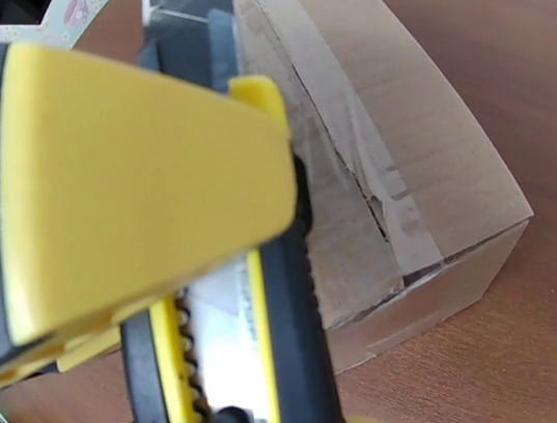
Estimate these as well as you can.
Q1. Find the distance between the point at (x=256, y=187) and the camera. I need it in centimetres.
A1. approximately 5.4 centimetres

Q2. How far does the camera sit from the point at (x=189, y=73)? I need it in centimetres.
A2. approximately 7.5 centimetres

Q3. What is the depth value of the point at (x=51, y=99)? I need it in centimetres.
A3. approximately 4.1 centimetres

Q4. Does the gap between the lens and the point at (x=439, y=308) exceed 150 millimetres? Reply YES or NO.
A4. YES

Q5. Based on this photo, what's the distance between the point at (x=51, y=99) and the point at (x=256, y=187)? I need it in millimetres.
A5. approximately 27 millimetres

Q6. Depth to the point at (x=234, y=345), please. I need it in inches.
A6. approximately 2.4 inches

